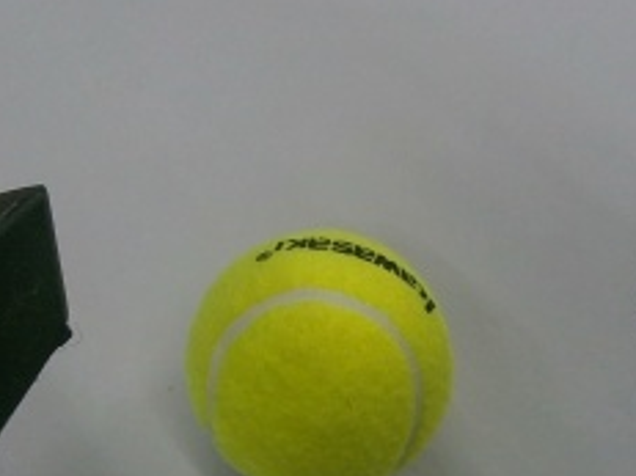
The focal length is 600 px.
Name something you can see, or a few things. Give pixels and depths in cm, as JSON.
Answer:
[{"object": "ball", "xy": [320, 364], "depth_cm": 12.6}]

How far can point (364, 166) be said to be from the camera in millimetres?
226

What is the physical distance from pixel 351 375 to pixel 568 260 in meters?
0.112

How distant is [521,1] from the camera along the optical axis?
0.879ft

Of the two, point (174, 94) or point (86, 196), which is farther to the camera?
point (174, 94)

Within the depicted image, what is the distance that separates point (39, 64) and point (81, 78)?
22 mm

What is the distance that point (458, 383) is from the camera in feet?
0.609

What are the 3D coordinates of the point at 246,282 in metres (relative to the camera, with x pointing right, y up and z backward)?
(-0.017, -0.010, -0.140)

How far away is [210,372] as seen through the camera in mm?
136

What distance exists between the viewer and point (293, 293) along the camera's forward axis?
133mm

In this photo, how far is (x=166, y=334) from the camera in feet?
0.647

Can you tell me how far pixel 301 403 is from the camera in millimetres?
126

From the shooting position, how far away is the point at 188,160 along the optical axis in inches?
9.11

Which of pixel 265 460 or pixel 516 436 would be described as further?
pixel 516 436

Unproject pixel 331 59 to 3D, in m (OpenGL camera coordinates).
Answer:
(0.006, 0.077, -0.255)

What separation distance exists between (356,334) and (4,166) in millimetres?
176

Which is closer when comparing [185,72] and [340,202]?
[340,202]

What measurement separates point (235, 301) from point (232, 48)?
158 millimetres
